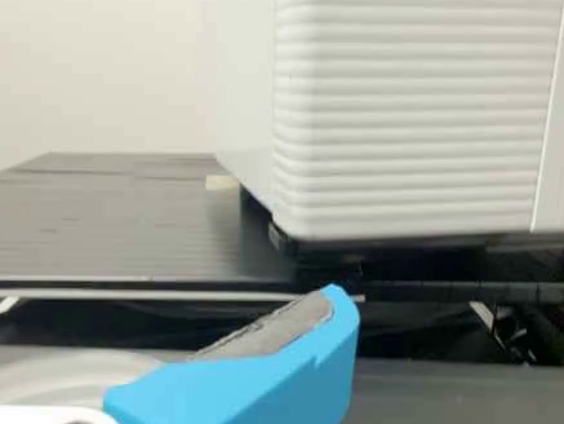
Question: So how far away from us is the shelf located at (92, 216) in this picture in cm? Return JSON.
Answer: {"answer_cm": 50.3}

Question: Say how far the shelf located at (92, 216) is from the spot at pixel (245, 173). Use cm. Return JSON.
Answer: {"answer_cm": 17.4}

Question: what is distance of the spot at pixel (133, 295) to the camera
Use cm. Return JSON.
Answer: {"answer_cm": 34.8}

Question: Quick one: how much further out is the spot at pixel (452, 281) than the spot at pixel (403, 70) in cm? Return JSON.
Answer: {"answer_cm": 8.0}

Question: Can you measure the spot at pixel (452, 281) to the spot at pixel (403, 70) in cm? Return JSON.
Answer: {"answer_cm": 13.9}

